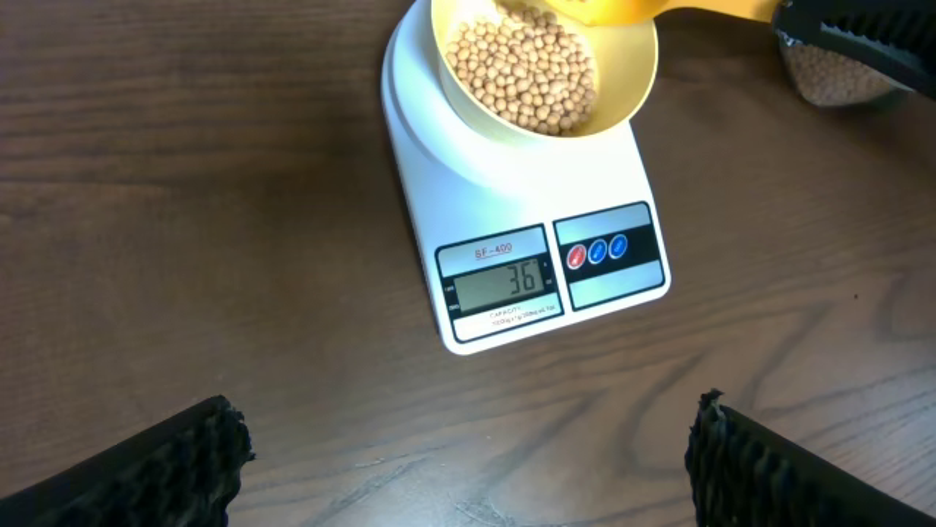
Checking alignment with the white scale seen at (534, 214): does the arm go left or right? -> right
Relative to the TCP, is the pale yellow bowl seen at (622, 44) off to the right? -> yes
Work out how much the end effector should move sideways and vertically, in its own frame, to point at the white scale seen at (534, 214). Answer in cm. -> right by 3.7 cm, down by 2.4 cm
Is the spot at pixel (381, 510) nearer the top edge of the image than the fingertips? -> no
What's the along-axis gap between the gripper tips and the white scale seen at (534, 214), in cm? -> 19.2 cm
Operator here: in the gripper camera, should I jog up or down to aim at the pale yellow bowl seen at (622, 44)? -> up
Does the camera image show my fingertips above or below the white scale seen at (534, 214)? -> below
